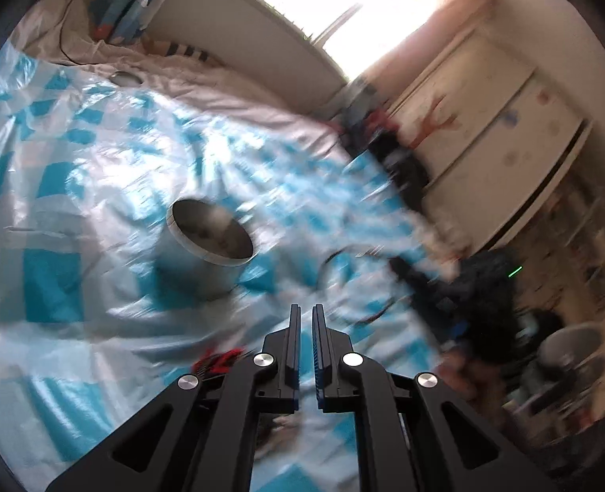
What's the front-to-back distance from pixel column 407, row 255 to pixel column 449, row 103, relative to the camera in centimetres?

58.9

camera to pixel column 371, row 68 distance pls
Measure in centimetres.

109.2

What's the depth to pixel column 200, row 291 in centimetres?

21.0

